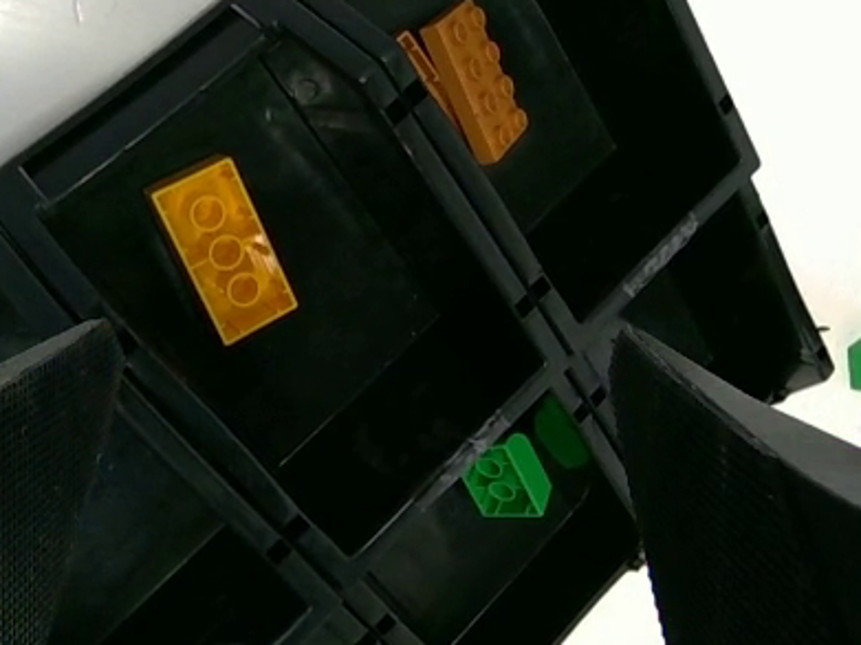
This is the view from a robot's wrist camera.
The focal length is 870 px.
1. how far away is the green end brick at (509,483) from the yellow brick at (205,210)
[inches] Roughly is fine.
8
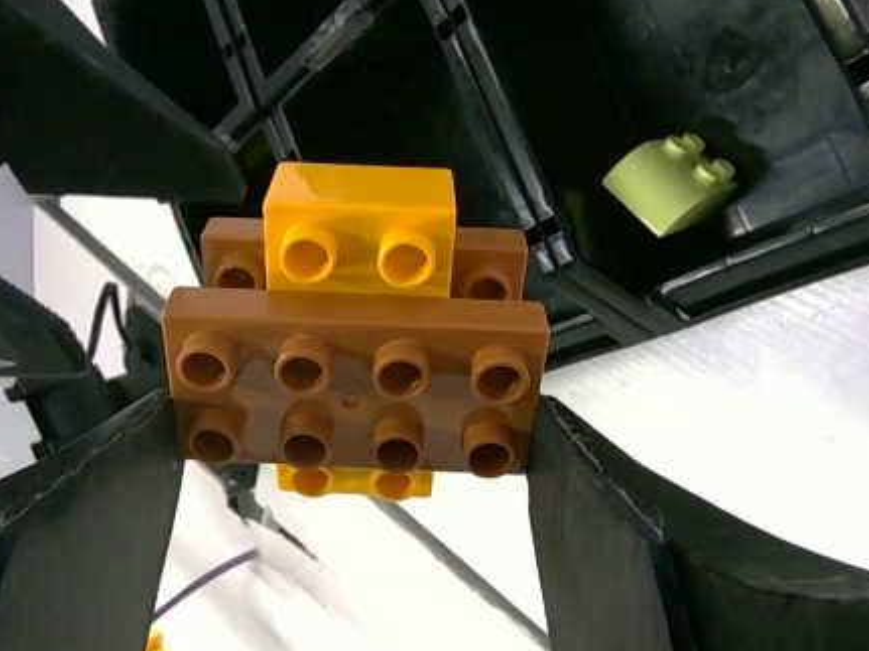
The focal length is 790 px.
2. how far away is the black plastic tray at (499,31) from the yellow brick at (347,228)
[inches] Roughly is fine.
8
